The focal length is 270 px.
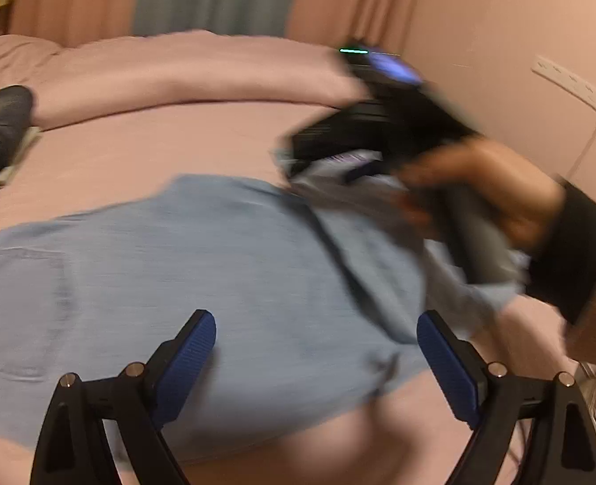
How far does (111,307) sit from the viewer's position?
0.427 ft

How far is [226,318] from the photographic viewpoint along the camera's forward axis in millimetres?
143

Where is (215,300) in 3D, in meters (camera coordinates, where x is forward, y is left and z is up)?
(0.151, 0.048, -0.034)

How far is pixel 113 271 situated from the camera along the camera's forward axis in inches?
5.89

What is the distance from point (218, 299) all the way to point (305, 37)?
141.1cm

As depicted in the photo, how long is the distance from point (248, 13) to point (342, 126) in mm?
1215

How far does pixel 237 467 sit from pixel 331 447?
4.5 centimetres

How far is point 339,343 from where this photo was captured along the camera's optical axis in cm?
14.4

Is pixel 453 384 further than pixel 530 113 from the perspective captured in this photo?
No

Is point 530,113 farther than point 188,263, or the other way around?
point 530,113

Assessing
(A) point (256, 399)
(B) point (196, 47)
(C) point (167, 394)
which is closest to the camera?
(C) point (167, 394)

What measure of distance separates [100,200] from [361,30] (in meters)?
1.49

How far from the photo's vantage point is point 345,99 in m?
0.54

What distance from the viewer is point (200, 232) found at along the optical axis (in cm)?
19.2

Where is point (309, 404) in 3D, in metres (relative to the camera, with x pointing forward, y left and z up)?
(0.116, -0.004, -0.079)

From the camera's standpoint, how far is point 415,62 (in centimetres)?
119.8

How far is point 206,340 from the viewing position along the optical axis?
10.4 cm

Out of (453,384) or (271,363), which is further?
(271,363)

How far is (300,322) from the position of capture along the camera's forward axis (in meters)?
0.15

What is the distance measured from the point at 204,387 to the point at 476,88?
1.43 m

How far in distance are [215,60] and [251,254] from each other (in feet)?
1.50

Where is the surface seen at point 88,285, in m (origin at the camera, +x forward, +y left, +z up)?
(0.137, 0.136, -0.027)

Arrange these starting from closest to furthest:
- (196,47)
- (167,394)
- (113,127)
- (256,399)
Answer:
(167,394) < (256,399) < (113,127) < (196,47)
